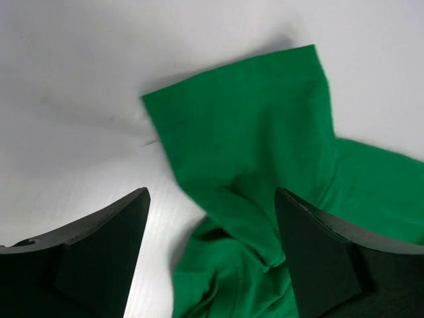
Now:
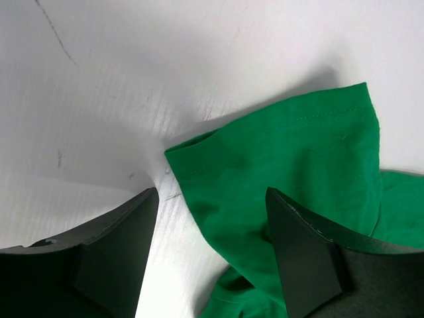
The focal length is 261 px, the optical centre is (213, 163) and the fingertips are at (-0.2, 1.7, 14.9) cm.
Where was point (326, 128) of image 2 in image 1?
[285, 87]
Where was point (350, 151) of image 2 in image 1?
[306, 107]
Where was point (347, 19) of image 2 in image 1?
out of view
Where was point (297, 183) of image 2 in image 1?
[261, 138]
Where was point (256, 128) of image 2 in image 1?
[224, 82]
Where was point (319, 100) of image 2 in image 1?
[276, 60]
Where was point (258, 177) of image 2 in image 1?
[227, 130]
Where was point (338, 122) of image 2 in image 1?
[294, 80]
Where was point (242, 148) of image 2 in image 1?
[213, 101]
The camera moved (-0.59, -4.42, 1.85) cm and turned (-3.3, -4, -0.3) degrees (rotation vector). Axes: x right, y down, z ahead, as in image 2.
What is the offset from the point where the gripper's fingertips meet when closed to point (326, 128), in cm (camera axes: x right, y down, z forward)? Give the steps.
In image 1: (285, 87)
Lens distortion: small
With the camera's turn undone = (285, 87) rotated by (3.3, 4, 0.3) degrees = (307, 69)
Shift in y = 69 - 128 = -59 px
Pixels from centre = 69 - 163 = -94 px
Depth = (focal length × move down - pixels from centre × move ahead) / shift = (261 × (-4.42) - (-94) × 1.85) / (-59) = (-1153.62 - (-173.9)) / (-59) = -979.72 / (-59) = 16.6 cm
Right of the camera = (x - centre x) × depth / focal length = (326 - 213) × 16.6 / 261 = 7.2 cm
Down from the camera = (y - centre y) × depth / focal length = (128 - 163) × 16.6 / 261 = -2.2 cm
From the fingertips = (right, down, depth) - fingertips = (7.2, -2.2, 16.6) - (-0.2, 1.7, 14.9) = (7.4, -3.9, 1.7) cm
Between the fingers? no
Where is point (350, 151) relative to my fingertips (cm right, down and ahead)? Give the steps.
In image 1: (306, 107)
Lens distortion: small
With the camera's turn undone = (306, 107) rotated by (3.3, 4, 0.3) degrees = (329, 90)
Shift in y = 90 - 151 = -61 px
Pixels from centre = 90 - 163 = -73 px
Depth = (focal length × move down - pixels from centre × move ahead) / shift = (261 × (-4.42) - (-73) × 1.85) / (-61) = (-1153.62 - (-135.05)) / (-61) = -1018.57 / (-61) = 16.7 cm
Right of the camera = (x - centre x) × depth / focal length = (350 - 213) × 16.7 / 261 = 8.8 cm
Down from the camera = (y - centre y) × depth / focal length = (151 - 163) × 16.7 / 261 = -0.8 cm
From the fingertips = (right, down, depth) - fingertips = (8.8, -0.8, 16.7) - (-0.2, 1.7, 14.9) = (9.0, -2.5, 1.8) cm
Between the fingers? no
